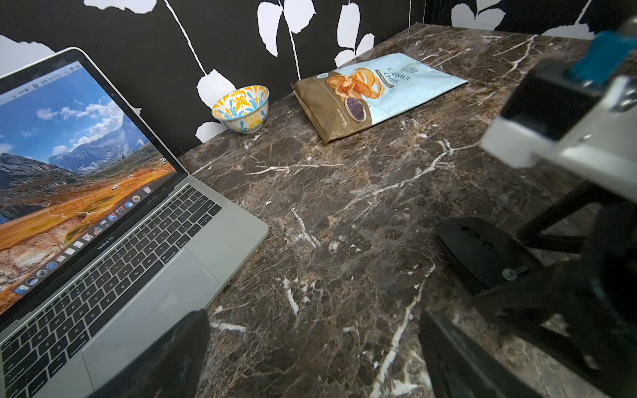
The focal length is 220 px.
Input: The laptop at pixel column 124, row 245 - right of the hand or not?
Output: No
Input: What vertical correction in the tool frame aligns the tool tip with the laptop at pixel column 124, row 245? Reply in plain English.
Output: It's 12.8 cm down in the gripper's frame.
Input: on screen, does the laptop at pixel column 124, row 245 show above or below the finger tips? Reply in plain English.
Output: The laptop at pixel column 124, row 245 appears above the finger tips in the photo.
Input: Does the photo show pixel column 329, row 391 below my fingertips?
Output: Yes.
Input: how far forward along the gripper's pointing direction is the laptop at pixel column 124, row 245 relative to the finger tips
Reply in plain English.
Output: 20.4 cm ahead.
